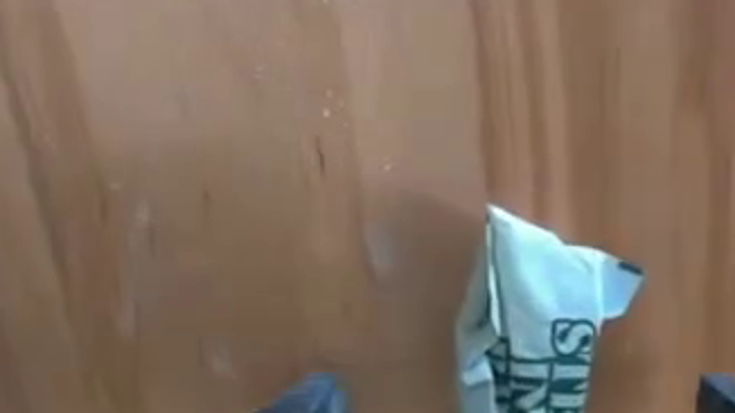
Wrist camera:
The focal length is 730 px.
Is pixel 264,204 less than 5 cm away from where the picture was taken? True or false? False
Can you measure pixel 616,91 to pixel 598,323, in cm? 3 cm
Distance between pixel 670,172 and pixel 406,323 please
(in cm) 4 cm
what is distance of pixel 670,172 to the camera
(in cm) 10 cm
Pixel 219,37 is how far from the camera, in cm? 10 cm
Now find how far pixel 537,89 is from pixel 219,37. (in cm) 4 cm
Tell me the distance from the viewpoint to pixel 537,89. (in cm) 10 cm
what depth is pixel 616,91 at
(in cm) 10 cm
